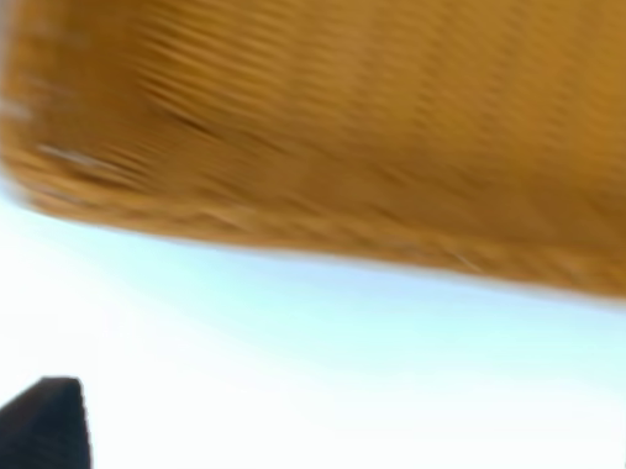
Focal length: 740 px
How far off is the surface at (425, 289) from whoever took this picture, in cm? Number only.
29
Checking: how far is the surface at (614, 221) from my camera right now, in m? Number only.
0.26
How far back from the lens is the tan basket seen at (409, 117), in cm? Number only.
28
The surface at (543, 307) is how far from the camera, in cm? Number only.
29
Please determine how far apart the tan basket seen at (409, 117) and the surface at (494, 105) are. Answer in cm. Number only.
3
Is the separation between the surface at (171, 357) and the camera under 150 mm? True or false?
false
